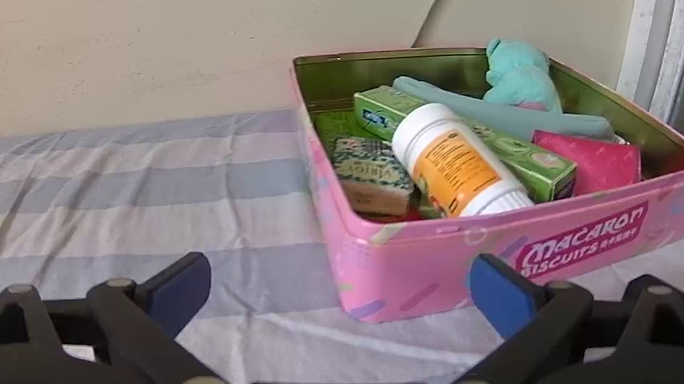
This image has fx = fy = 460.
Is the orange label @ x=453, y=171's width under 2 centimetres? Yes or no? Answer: No
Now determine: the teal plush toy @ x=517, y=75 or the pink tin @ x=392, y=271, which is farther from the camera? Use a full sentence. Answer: Given the teal plush toy @ x=517, y=75 and the pink tin @ x=392, y=271, the farther one from the lens is the teal plush toy.
